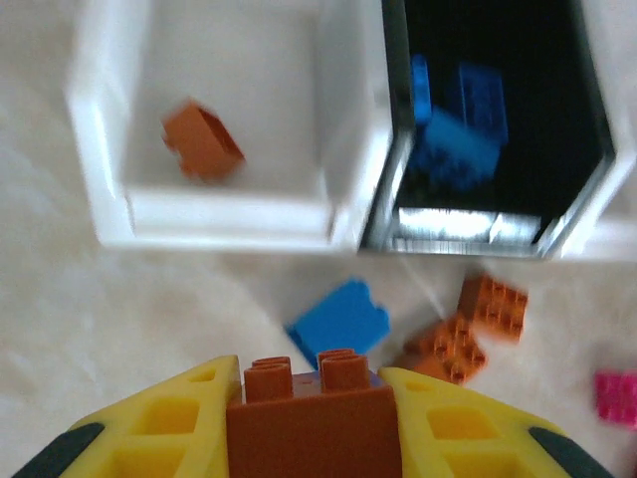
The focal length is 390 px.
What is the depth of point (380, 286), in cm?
23.0
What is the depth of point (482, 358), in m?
0.211
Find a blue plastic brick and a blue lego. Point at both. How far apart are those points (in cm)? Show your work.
Blue plastic brick: at (476, 90), depth: about 25.0 cm
Blue lego: at (419, 64), depth: about 22.1 cm
Offset in the image plane: about 4.5 cm
Depth offset = 25.0 - 22.1 = 2.9 cm
Distance = sqrt(offset in the image plane^2 + depth offset^2) = sqrt(4.5^2 + 2.9^2) = 5.4 cm
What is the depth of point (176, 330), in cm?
19.8
